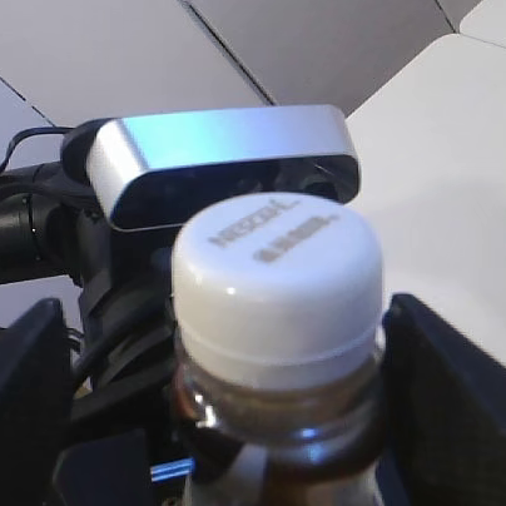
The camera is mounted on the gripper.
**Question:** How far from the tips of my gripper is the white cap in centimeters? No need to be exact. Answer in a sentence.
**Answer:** The fingertips are 3 centimeters from the white cap.

